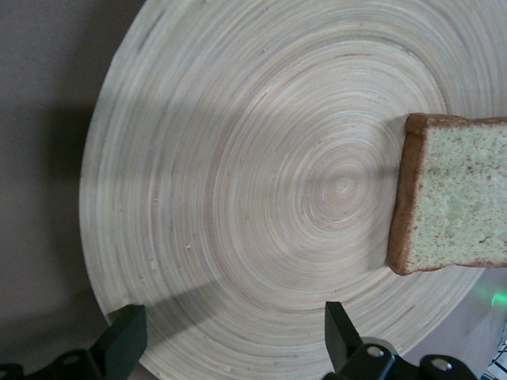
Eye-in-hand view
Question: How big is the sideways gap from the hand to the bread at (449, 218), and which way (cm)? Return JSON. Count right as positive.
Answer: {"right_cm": 16.0}

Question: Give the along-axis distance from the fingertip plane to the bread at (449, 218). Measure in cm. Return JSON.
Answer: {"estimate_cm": 7.6}

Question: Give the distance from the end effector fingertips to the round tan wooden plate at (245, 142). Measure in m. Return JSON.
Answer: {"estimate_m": 0.088}

